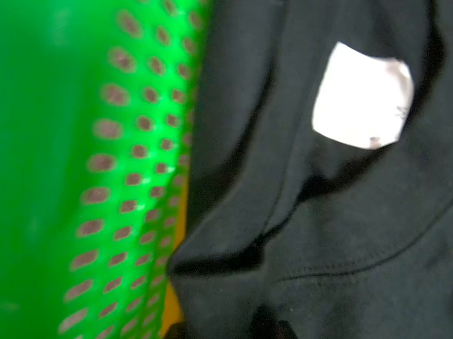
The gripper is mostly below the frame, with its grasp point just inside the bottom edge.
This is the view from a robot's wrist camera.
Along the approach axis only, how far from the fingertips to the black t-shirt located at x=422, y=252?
0.6 inches
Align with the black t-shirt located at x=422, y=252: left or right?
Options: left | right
right
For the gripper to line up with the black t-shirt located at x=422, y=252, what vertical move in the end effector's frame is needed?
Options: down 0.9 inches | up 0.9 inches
up 0.9 inches
